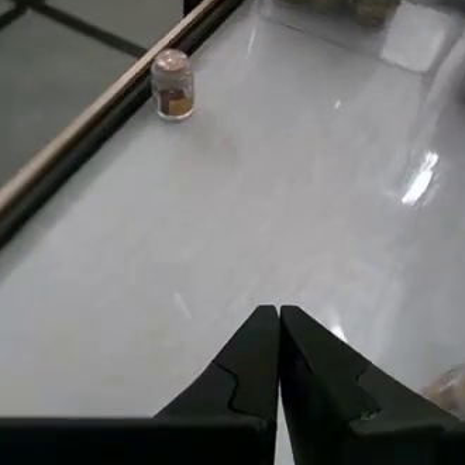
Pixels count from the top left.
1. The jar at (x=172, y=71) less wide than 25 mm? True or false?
false
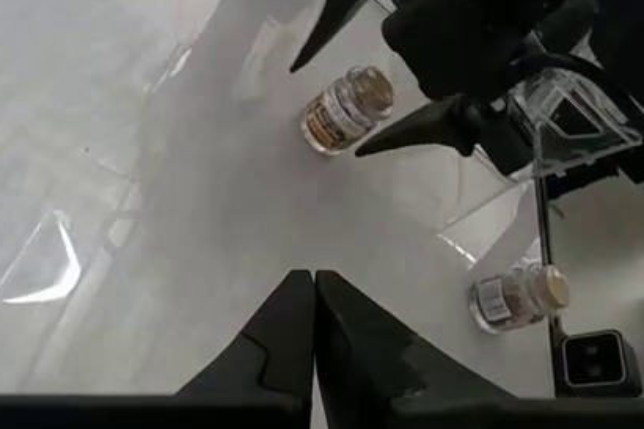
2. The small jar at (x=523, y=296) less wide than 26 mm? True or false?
false
